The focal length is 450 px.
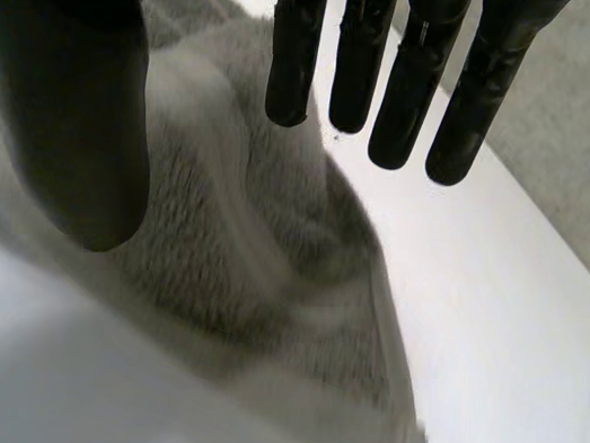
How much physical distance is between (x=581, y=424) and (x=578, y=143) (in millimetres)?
369

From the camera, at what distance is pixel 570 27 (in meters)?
0.55

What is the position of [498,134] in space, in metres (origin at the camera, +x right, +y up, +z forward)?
(0.289, 0.124, 0.628)

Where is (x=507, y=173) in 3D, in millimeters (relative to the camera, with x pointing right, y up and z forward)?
(294, 67, 612)

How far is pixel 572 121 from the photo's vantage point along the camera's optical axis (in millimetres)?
569

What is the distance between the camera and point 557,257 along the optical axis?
0.54 m

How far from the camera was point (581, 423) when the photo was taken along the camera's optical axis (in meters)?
0.35

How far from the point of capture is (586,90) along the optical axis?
0.55m

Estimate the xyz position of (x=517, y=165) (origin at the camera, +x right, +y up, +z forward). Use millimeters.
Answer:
(313, 79, 621)

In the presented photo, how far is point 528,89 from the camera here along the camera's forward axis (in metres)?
0.59

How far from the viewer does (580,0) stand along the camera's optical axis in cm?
53.4

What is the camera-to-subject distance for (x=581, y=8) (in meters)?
0.54

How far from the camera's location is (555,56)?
56.4cm
